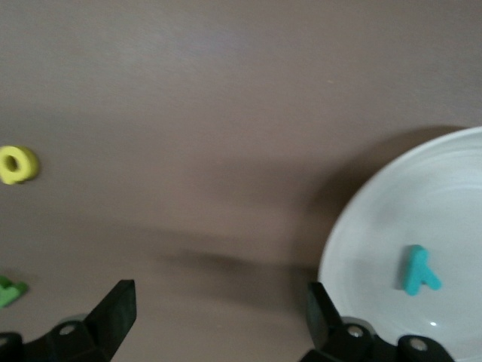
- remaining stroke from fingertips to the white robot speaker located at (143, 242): Not in frame.
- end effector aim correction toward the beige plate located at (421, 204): Right 5.1 inches, then up 1.6 inches.
